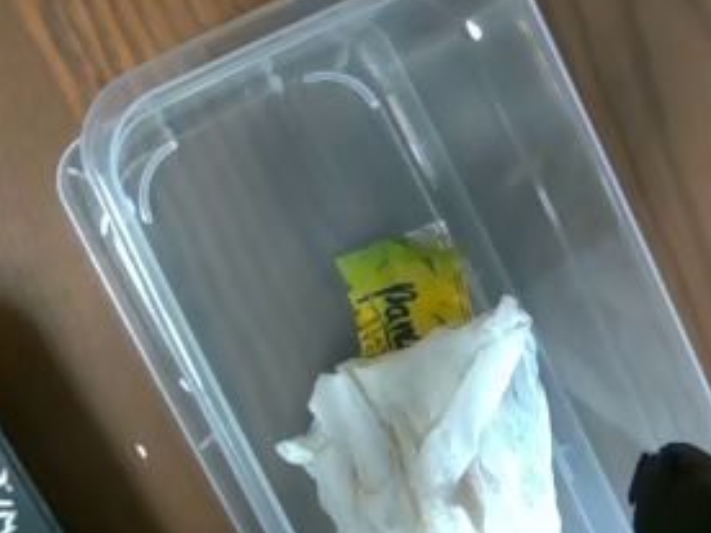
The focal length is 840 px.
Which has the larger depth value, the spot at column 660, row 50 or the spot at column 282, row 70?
It would be the spot at column 660, row 50.
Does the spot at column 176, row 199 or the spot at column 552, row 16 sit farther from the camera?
My answer is the spot at column 552, row 16.
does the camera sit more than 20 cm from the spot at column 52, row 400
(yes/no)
yes
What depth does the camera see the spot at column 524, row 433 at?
33.1 cm, roughly.
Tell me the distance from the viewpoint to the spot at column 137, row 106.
It's about 29.9 cm away.
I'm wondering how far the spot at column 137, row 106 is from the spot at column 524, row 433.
Around 19.0 cm.
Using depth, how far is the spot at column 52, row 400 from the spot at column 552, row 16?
Looks like 26.1 cm.
